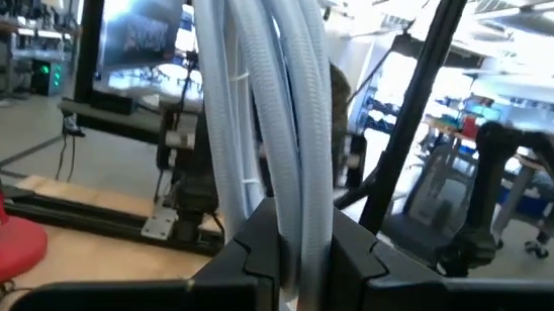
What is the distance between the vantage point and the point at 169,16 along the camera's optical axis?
131.8cm

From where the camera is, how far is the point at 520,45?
4.735m

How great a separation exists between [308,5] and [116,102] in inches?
40.17

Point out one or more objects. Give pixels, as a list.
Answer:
- light blue cable (292, 232)

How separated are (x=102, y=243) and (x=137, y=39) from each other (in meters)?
0.735

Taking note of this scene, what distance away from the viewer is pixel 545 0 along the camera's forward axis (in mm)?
4043

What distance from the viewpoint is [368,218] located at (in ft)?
2.230

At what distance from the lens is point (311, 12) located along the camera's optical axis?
77mm

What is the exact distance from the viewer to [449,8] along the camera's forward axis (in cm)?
59.7

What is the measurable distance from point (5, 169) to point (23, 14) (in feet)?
9.078

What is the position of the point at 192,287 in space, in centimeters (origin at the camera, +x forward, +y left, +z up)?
(3.5, 0.9, -1.4)

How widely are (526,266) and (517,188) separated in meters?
0.735

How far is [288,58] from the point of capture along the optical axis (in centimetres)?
7.4

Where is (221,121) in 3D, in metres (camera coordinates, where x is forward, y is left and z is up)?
(0.088, 0.015, 0.009)

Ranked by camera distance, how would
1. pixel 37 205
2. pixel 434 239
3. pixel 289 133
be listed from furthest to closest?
pixel 434 239
pixel 37 205
pixel 289 133

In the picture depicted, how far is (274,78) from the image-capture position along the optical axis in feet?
0.241

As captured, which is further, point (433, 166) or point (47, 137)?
point (47, 137)

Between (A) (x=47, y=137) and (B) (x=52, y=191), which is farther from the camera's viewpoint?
(A) (x=47, y=137)
